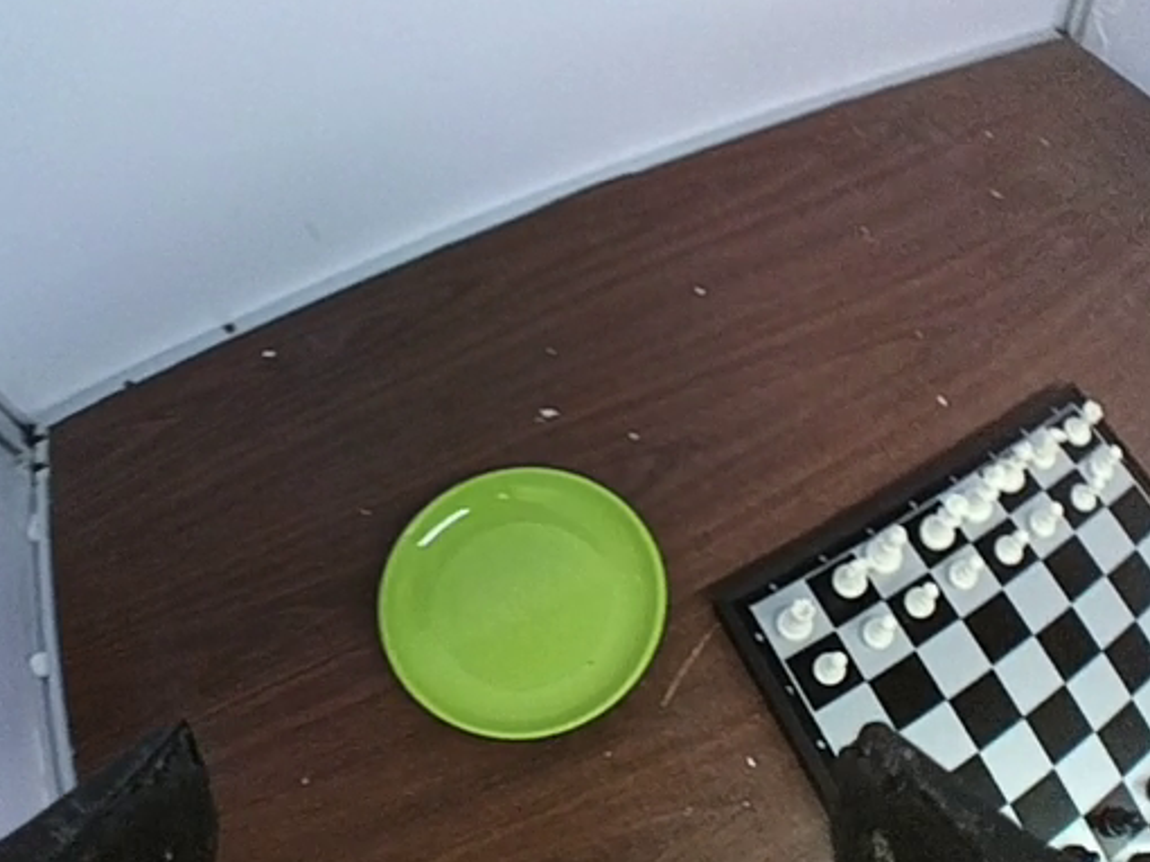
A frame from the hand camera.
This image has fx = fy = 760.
The estimated width of the green plate at <524, 587> is six inches.
Measured from the camera, the board at <1054, 682> is twelve inches away.
Straight-line distance, the board at <1054, 682> to the green plate at <524, 587>: twelve inches.
